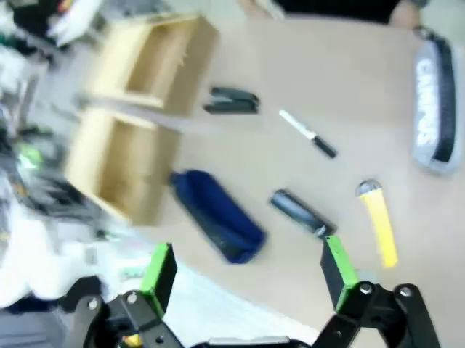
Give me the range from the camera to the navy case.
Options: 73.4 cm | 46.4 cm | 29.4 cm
46.4 cm
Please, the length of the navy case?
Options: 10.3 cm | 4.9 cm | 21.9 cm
21.9 cm
